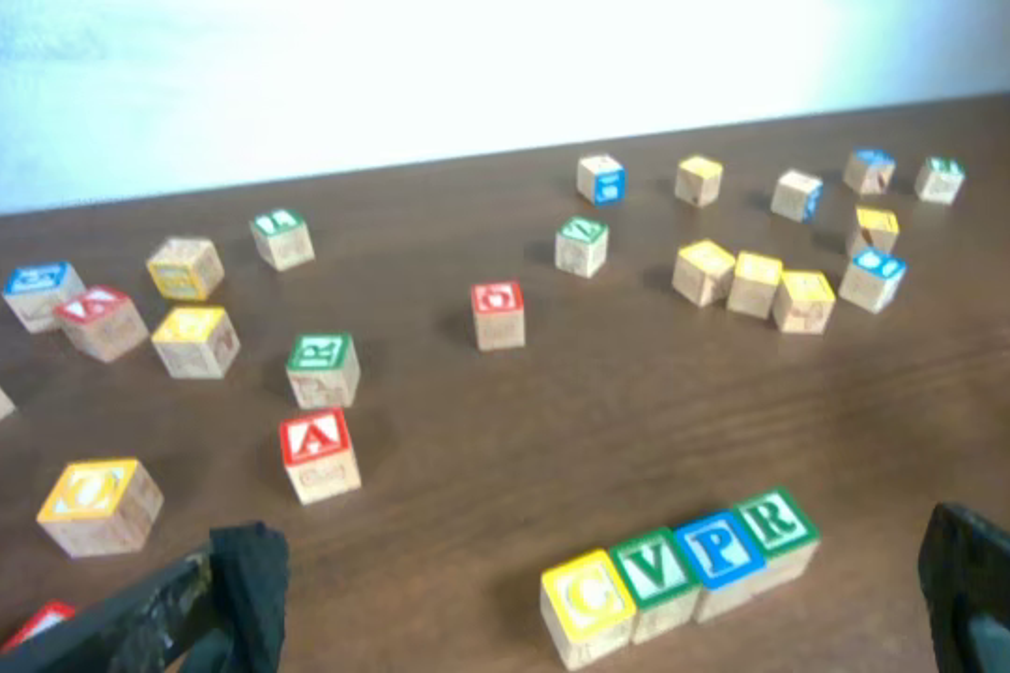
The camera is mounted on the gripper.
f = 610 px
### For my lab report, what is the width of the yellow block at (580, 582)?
Just about 2.8 centimeters.

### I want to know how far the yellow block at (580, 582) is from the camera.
It's about 24.7 centimeters away.

